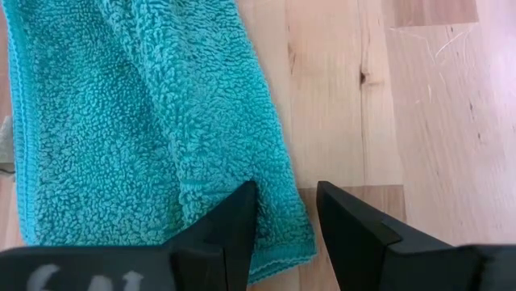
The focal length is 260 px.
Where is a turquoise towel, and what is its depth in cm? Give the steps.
Location: (147, 128)
Opposite edges: (16, 149), (281, 130)
Size in pixels = √((281 - 16)² + (149 - 130)²) = 266 px
Physical size ≈ 11.6 cm
Distance = focal length · physical size / size in pixels = 260 · 11.6 / 266 = 11.3 cm
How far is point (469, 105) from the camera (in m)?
0.11
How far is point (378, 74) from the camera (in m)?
0.11
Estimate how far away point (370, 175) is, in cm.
10.8
